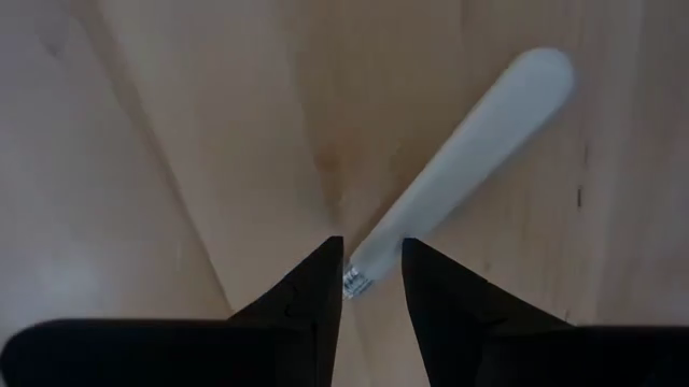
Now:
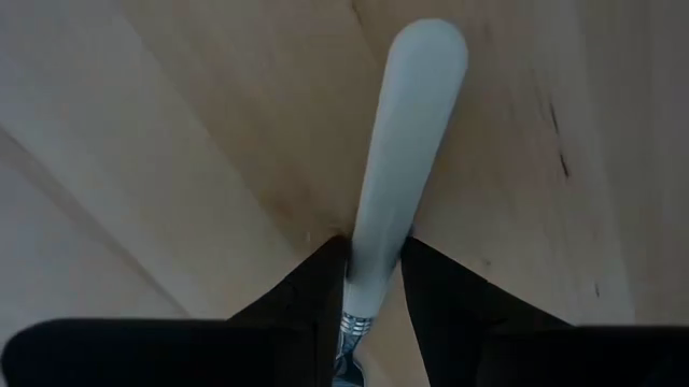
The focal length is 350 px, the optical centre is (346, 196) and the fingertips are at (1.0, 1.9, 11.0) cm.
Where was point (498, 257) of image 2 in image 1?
[494, 260]
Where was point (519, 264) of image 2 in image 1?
[508, 271]
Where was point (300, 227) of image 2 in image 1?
[342, 189]
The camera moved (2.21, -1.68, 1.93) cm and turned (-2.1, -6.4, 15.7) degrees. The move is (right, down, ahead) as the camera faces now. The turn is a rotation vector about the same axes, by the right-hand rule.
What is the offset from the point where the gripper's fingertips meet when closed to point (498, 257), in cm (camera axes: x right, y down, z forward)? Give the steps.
Match in image 1: (494, 260)
Lens distortion: small
Corrected for the turn = (494, 260) rotated by (2.1, 6.4, -15.7) degrees = (552, 200)
Shift in y = 200 − 257 = -57 px
Pixels from centre = 200 − 196 = 4 px
Depth = (focal length × move down − pixels from centre × move ahead) ÷ shift = (350 × (-1.68) − 4 × 1.93) ÷ (-57) = (-588 − 7.72) ÷ (-57) = -595.72 ÷ (-57) = 10.5 cm
Right of the camera = (x − centre x) × depth ÷ focal length = (498 − 346) × 10.5 ÷ 350 = 4.6 cm
Down from the camera = (y − centre y) × depth ÷ focal length = (257 − 196) × 10.5 ÷ 350 = 1.8 cm
Offset = (right, down, depth) − fingertips = (4.6, 1.8, 10.5) − (1.0, 1.9, 11.0) = (3.6, -0.1, -0.5) cm
Between the fingers? maybe
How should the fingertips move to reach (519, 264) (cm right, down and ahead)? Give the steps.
Match in image 1: (508, 271)
Lens distortion: small
Corrected for the turn = (508, 271) rotated by (2.1, 6.4, -15.7) degrees = (571, 207)
Shift in y = 207 − 264 = -57 px
Pixels from centre = 207 − 196 = 11 px
Depth = (focal length × move down − pixels from centre × move ahead) ÷ shift = (350 × (-1.68) − 11 × 1.93) ÷ (-57) = (-588 − 21.23) ÷ (-57) = -609.23 ÷ (-57) = 10.7 cm
Right of the camera = (x − centre x) × depth ÷ focal length = (519 − 346) × 10.7 ÷ 350 = 5.3 cm
Down from the camera = (y − centre y) × depth ÷ focal length = (264 − 196) × 10.7 ÷ 350 = 2.1 cm
Offset = (right, down, depth) − fingertips = (5.3, 2.1, 10.7) − (1.0, 1.9, 11.0) = (4.3, 0.2, -0.3) cm
Between the fingers? maybe
